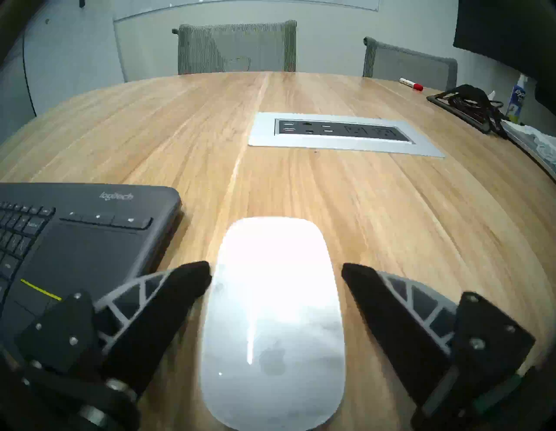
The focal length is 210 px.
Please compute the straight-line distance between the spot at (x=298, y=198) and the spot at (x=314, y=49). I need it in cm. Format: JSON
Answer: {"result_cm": 245.4}
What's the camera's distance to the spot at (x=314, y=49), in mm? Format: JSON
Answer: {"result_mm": 1961}
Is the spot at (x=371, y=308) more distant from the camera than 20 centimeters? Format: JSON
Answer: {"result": false}
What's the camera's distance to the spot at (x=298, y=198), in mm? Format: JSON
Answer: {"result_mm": 170}
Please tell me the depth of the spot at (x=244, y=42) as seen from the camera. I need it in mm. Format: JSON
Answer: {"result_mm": 717}
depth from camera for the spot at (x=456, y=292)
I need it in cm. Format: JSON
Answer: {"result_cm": 10.7}
